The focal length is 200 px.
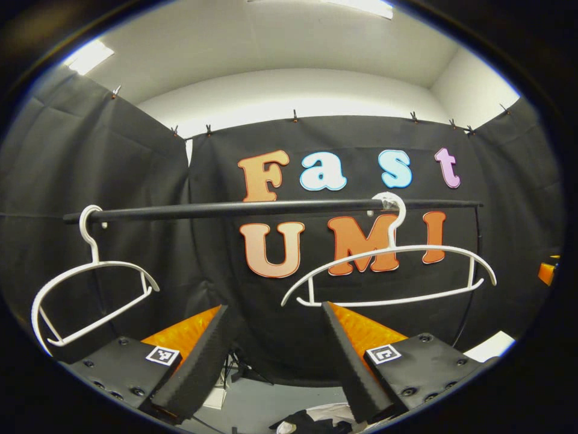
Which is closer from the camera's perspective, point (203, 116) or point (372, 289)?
point (372, 289)

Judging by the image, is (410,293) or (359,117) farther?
(359,117)

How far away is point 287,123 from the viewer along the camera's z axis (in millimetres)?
1074

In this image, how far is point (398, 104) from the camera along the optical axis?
1.034 m

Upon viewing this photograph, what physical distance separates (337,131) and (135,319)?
1.483m

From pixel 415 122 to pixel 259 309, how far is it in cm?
166.2

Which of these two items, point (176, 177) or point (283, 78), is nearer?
point (176, 177)

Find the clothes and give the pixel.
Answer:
[311,422]

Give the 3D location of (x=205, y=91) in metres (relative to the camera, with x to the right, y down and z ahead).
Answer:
(-0.741, -1.331, 1.292)

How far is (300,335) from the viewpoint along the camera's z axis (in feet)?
2.917

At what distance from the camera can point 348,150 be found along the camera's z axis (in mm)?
982

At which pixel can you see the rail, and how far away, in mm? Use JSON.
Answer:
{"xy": [275, 209], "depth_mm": 245}

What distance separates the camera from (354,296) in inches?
33.53

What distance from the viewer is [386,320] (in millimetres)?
783

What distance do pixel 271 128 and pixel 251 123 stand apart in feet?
0.550

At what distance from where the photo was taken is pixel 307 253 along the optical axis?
90.9 centimetres

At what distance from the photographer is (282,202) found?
0.822 ft

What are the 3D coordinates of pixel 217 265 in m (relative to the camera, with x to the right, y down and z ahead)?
(-0.386, 0.299, 0.960)

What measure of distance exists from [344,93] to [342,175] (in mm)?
840
